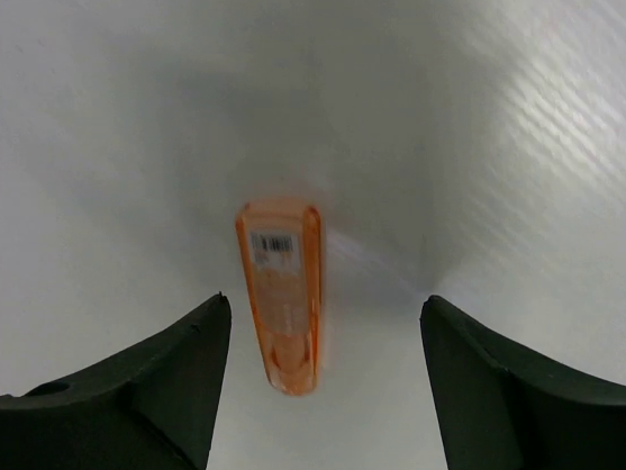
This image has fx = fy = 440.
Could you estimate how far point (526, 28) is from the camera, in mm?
109

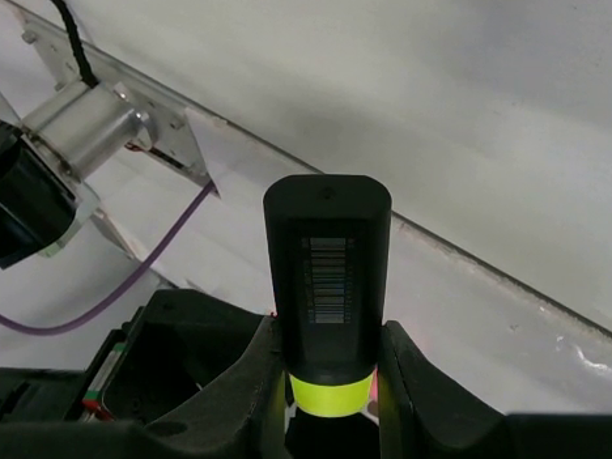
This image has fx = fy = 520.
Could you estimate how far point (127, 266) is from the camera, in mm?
1230

